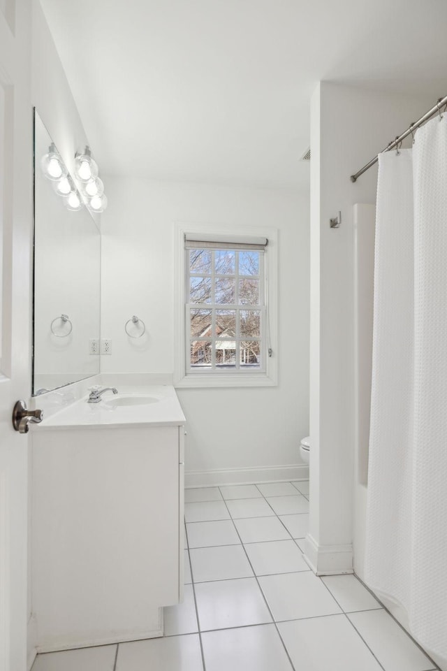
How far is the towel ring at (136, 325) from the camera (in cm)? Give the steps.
Opposite edges: (134, 315), (135, 338)
Physical size ≈ 17.9 cm
Size in pixels = sqrt((135 - 134)^2 + (338 - 315)^2) = 23 px
Focal length ≈ 370 px
Distance = focal length * physical size / size in pixels = 370 * 17.9 / 23 = 288.0 cm
